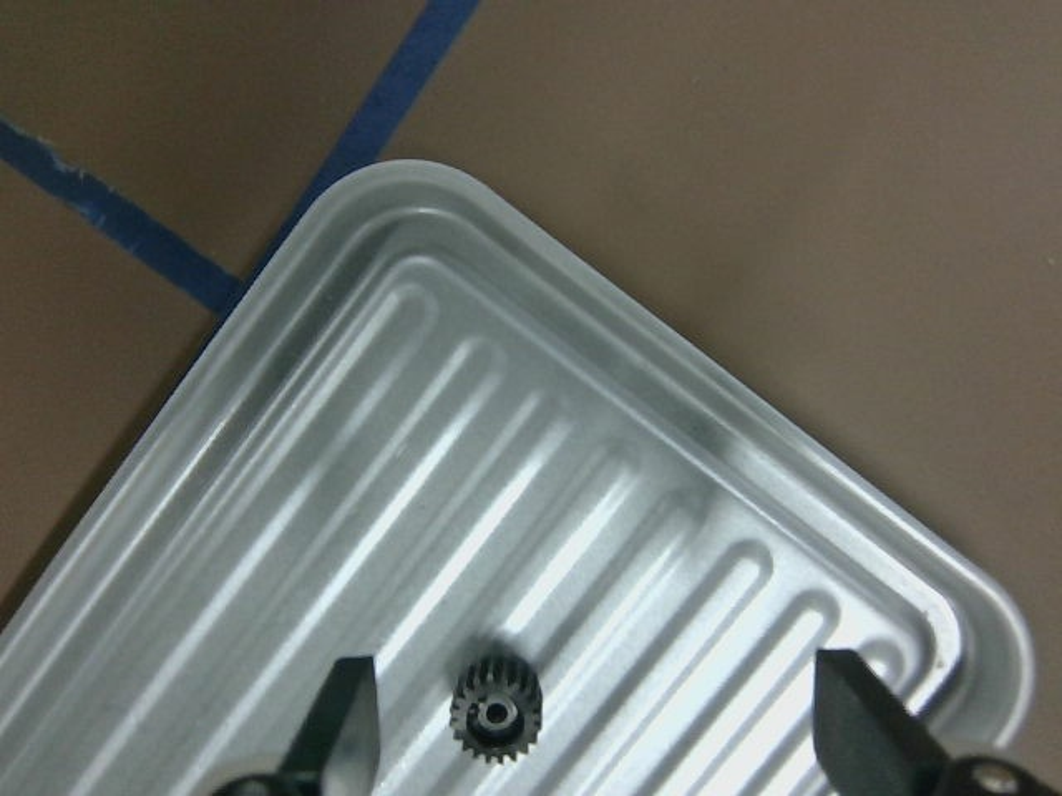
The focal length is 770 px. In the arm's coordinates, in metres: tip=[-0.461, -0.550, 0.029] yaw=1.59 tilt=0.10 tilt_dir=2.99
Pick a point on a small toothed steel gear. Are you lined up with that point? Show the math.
Small toothed steel gear: pixel (495, 712)
Going straight down, the gripper lands at: (582, 637)
Offset right in the image ≈ -0.020 m
Offset up in the image ≈ -0.015 m
Image right, in the arm's axes = (cos(yaw), sin(yaw)) = (cos(1.59), sin(1.59)) = (-0.019, 1.000)
Image up, in the arm's axes = (-sin(yaw), cos(yaw)) = (-1.000, -0.019)
Move = offset right × image right + offset up × image up = -0.020 × (-0.019, 1.000) + (-0.015) × (-1.000, -0.019) = (0.015, -0.020) m
Target = tip + move = (-0.461, -0.550) + (0.015, -0.020) = (-0.446, -0.570) m
Length of the move = √(0.015² + (-0.020)²) = 0.025 m
Lined up (within 0.02 m)? 0.025 ≥ 0.02, so no
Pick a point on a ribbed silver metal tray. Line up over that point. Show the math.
Ribbed silver metal tray: pixel (437, 451)
Going straight down, the gripper lands at: (582, 637)
Offset right in the image ≈ -0.033 m
Offset up in the image ≈ 0.046 m
Image right, in the arm's axes = (cos(yaw), sin(yaw)) = (cos(1.59), sin(1.59)) = (-0.019, 1.000)
Image up, in the arm's axes = (-sin(yaw), cos(yaw)) = (-1.000, -0.019)
Move = offset right × image right + offset up × image up = -0.033 × (-0.019, 1.000) + 0.046 × (-1.000, -0.019) = (-0.045, -0.034) m
Target = tip + move = (-0.461, -0.550) + (-0.045, -0.034) = (-0.506, -0.584) m
Length of the move = √((-0.045)² + (-0.034)²) = 0.056 m
Lined up already (within 0.02 m)? 0.056 ≥ 0.02, so no
